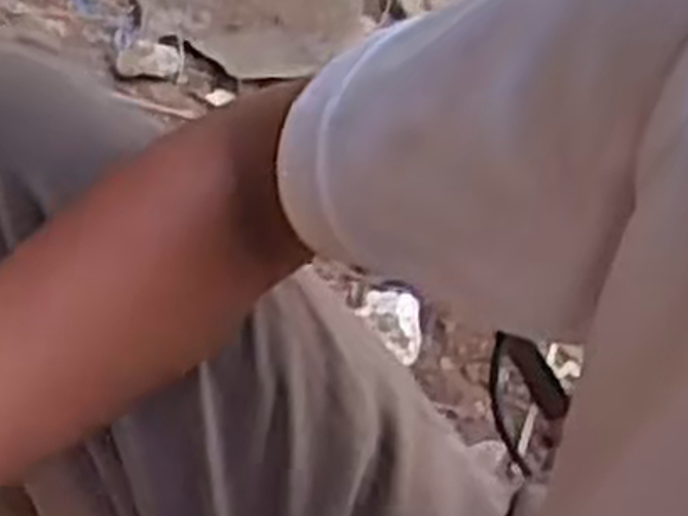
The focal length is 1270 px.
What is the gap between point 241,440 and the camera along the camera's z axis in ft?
1.732

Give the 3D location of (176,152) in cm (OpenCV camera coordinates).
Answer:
(-6.1, -3.8, 45.7)

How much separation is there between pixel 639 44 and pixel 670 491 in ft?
0.418

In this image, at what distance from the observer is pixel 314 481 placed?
0.546m

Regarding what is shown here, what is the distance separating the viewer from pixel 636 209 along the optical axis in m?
0.341

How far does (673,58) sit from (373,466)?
285 millimetres

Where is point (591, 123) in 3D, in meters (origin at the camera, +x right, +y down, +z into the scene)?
(0.063, -0.035, 0.336)

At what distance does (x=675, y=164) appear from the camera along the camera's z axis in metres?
0.323

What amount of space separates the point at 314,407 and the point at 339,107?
16.5 cm

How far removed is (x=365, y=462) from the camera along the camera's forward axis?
0.553 metres

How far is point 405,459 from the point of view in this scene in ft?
1.844

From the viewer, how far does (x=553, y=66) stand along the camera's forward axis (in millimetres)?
341

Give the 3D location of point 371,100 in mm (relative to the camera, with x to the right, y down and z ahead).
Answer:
(9, -50, 406)

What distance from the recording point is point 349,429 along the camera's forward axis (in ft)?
1.803

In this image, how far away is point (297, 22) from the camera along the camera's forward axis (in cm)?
116.3
